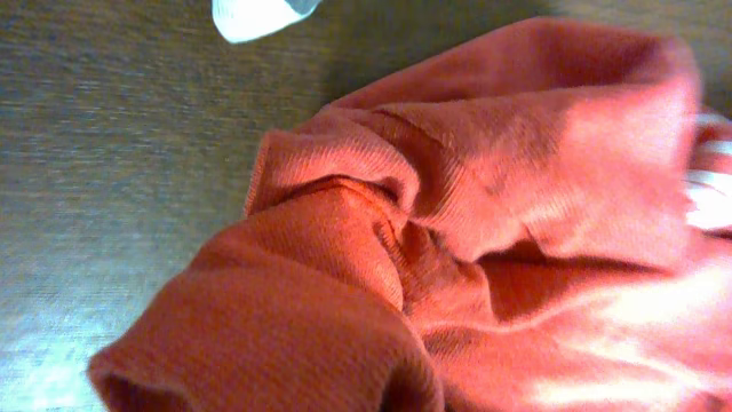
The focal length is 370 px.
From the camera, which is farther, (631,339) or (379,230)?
(631,339)

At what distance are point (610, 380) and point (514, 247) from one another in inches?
2.99

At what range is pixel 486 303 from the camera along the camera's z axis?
0.336 feet

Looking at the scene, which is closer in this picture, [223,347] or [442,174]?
[223,347]

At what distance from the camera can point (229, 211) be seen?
0.110 m

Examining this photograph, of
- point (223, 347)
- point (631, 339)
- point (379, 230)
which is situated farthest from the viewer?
point (631, 339)

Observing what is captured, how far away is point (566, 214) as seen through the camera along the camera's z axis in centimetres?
9.9

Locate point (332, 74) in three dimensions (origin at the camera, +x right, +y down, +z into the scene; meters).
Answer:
(-0.010, -0.038, 0.106)

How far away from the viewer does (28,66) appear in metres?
0.090

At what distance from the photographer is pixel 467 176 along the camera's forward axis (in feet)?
0.289

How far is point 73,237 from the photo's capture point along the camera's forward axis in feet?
0.339

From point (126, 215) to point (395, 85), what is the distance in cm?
8.5

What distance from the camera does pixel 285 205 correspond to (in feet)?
0.255

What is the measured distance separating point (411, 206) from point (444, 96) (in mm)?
36

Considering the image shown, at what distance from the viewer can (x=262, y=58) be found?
101 millimetres

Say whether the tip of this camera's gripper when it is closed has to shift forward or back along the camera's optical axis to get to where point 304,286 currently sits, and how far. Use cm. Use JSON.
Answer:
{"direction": "back", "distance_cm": 3.1}

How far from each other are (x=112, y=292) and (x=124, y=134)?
0.047 m

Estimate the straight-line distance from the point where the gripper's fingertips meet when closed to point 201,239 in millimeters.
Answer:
56

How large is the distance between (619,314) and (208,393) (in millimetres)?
128

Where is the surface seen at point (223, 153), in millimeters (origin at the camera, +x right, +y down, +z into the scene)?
(-41, -15, 105)

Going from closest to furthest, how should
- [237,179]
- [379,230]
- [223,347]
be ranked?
1. [223,347]
2. [379,230]
3. [237,179]

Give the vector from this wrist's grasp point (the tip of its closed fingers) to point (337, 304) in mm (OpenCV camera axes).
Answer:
(-4, -17, -32)

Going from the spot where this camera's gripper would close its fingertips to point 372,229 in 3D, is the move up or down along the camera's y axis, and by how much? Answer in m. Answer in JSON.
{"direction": "up", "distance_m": 0.029}

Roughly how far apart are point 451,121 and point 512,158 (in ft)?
0.059

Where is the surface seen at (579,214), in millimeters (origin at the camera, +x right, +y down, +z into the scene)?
(58, 2, 101)

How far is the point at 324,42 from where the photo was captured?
103 mm

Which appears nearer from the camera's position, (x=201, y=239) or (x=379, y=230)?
(x=379, y=230)
